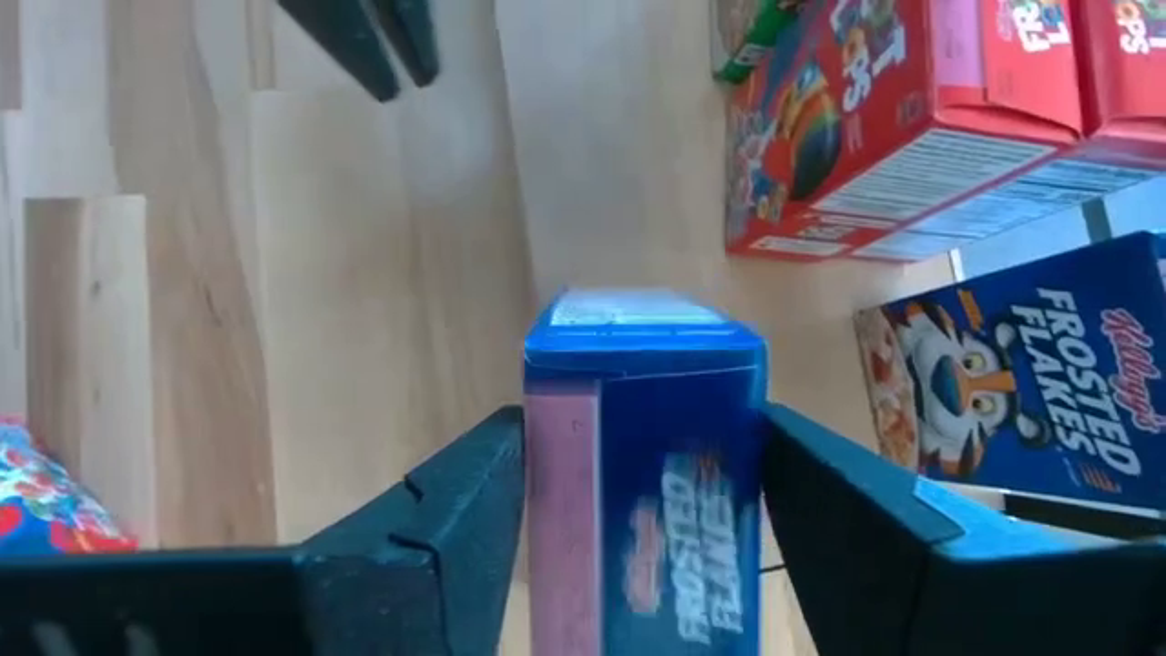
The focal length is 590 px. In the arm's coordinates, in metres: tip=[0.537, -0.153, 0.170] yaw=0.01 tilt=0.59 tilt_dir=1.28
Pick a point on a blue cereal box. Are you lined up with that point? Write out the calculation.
Blue cereal box: at (649, 476)
Where the gripper would land: (651, 428)
Offset right in the image ≈ -0.004 m
Offset up in the image ≈ -0.008 m
Image right, in the arm's axes = (cos(yaw), sin(yaw)) = (cos(0.01), sin(0.01)) = (1.000, 0.010)
Image up, in the arm's axes = (-sin(yaw), cos(yaw)) = (-0.010, 1.000)
Move = offset right × image right + offset up × image up = -0.004 × (1.000, 0.010) + (-0.008) × (-0.010, 1.000) = (-0.004, -0.008) m
New position = tip + move = (0.537, -0.153) + (-0.004, -0.008) = (0.533, -0.161) m
Length of the move = √((-0.004)² + (-0.008)²) = 0.009 m
Lined up (within 0.02 m)? 0.009 < 0.02, so yes
